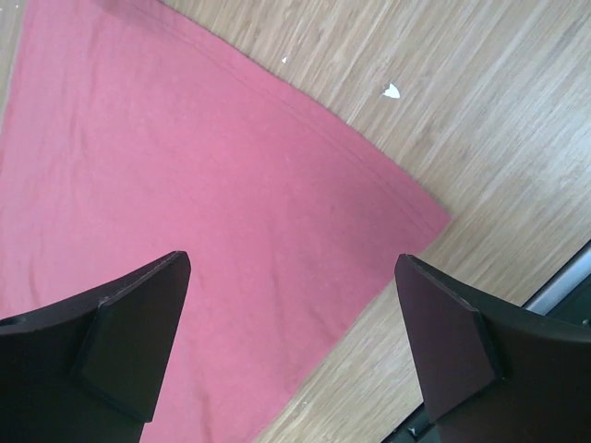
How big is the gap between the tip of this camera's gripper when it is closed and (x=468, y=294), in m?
0.070

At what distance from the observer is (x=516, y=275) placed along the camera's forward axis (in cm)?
22.8

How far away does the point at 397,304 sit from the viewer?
0.266 meters

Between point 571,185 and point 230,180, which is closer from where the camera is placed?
point 571,185

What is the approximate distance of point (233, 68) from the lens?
306 mm

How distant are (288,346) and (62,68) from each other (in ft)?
1.303

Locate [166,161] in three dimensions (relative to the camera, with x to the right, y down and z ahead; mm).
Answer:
(-127, -59, 353)

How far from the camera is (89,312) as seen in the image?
0.084 metres

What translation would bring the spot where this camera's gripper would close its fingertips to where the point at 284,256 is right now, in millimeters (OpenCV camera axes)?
(-7, 11, 155)

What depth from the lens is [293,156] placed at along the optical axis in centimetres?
29.0

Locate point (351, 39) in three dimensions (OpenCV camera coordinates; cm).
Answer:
(3.9, -13.1, 25.9)

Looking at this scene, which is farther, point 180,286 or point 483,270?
point 483,270

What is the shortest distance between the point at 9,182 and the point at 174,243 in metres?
0.307

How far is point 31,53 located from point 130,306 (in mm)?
486

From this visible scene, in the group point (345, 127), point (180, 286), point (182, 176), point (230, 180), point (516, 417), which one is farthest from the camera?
point (182, 176)

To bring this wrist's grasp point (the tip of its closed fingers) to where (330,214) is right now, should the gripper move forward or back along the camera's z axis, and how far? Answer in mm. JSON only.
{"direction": "forward", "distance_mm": 132}

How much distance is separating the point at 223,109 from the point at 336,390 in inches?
10.13

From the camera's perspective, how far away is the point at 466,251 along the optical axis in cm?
24.0

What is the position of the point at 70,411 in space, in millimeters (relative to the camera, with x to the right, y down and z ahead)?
(-47, 40, 75)

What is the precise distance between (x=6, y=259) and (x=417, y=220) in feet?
1.864

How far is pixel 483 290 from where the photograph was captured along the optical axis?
0.238m

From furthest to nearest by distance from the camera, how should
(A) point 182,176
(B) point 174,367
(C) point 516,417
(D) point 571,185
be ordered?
(B) point 174,367 → (A) point 182,176 → (D) point 571,185 → (C) point 516,417

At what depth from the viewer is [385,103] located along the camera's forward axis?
25.3cm

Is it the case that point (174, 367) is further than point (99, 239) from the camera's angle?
No

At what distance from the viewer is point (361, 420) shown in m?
0.290

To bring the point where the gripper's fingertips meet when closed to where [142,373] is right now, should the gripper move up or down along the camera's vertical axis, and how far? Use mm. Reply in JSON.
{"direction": "down", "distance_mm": 28}

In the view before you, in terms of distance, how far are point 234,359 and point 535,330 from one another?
30.9 cm
